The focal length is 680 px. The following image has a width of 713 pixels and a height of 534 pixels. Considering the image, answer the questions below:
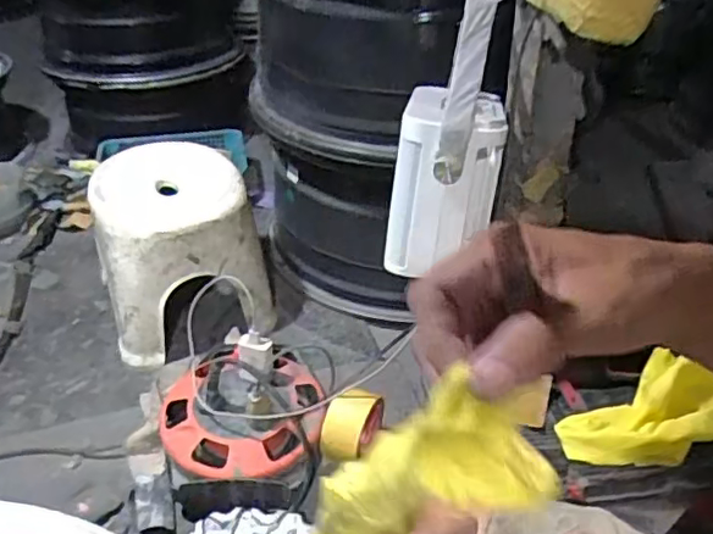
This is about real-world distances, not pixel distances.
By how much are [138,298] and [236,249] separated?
150 mm

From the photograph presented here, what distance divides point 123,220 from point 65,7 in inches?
19.03

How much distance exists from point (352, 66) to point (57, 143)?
863 millimetres

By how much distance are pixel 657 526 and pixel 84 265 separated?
96.0cm

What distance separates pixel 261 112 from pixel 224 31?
1.577 feet

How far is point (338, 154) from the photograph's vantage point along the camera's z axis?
0.946 meters

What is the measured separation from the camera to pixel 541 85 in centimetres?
62.6

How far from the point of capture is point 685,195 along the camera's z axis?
1.279 meters

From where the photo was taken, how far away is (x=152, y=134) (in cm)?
135.8

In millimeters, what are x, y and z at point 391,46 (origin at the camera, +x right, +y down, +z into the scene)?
(43, -275, 853)

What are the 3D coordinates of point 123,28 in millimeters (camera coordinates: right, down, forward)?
(-410, -421, 1205)

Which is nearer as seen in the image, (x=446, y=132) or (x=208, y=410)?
(x=446, y=132)

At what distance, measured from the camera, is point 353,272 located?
107.2 centimetres

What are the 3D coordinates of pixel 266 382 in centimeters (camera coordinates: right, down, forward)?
(-11.2, 14.5, 85.6)

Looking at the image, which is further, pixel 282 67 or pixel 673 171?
pixel 673 171

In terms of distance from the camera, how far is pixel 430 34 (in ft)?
2.771

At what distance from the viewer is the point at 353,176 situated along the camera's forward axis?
3.156 ft

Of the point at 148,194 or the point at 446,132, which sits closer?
the point at 446,132

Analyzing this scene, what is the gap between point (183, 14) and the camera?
123.9 cm

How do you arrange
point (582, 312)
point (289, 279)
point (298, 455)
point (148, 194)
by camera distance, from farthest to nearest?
point (289, 279), point (148, 194), point (298, 455), point (582, 312)

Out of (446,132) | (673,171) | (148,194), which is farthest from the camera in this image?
(673,171)

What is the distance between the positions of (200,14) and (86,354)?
68.5 centimetres

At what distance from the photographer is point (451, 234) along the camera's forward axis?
2.182ft
